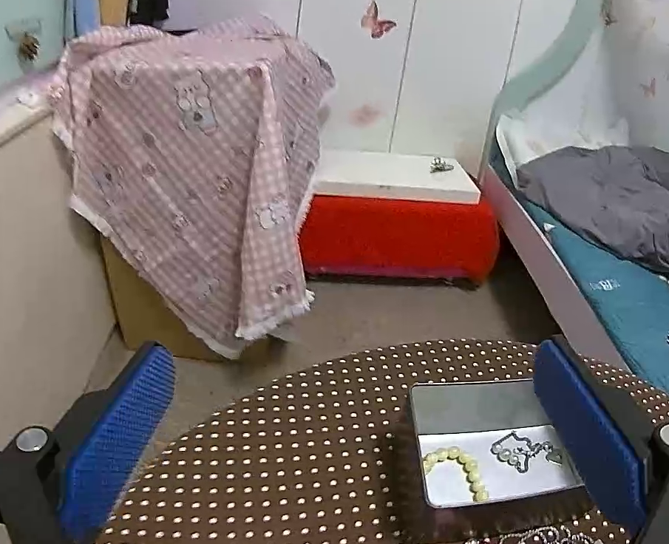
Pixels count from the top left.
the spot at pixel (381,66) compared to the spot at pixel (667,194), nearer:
spot at pixel (667,194)
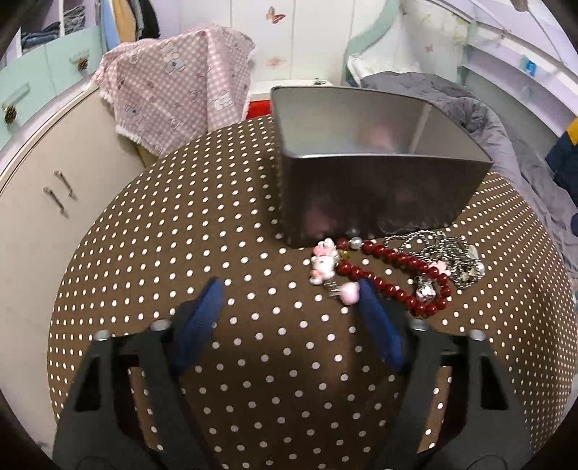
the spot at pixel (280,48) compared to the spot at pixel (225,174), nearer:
spot at pixel (225,174)
